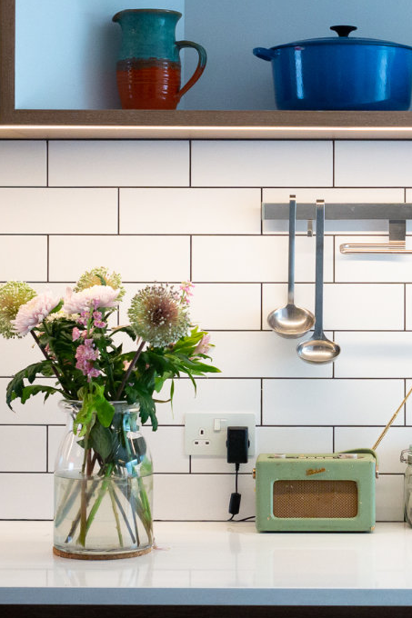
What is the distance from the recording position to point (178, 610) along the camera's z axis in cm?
132

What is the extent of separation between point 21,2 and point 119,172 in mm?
404

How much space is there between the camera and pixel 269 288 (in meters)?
1.78

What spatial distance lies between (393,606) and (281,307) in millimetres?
669

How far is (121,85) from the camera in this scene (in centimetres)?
157

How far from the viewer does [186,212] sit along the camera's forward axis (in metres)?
1.78

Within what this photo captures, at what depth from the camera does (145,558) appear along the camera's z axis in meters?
1.47

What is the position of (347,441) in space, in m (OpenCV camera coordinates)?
(0.29, 0.27, 1.78)

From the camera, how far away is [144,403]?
1474mm

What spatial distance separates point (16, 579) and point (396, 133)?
1.04 m

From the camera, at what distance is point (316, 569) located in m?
1.38

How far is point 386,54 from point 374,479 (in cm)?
77

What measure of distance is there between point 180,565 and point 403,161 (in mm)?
910

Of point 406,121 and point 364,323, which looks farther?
point 364,323

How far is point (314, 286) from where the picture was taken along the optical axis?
1.78 metres

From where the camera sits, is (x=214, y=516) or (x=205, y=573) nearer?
(x=205, y=573)

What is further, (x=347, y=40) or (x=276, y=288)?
(x=276, y=288)

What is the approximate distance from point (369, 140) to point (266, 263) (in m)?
0.33

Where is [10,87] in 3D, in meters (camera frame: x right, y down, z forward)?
(-0.33, -0.38, 1.49)

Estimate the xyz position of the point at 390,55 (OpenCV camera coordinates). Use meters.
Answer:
(0.33, -0.45, 1.52)

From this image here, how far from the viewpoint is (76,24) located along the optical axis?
1.56m
